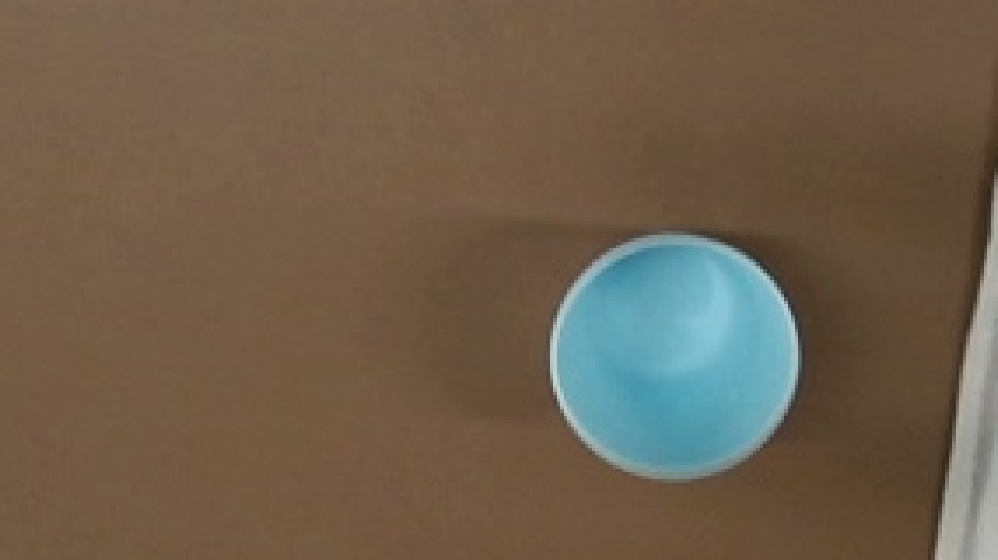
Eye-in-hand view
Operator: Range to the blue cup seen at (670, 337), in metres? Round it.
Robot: The distance between the lens and the blue cup seen at (670, 337) is 0.48 metres.
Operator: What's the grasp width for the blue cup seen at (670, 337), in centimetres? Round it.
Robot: The physical width of the blue cup seen at (670, 337) comes out to 8 centimetres.
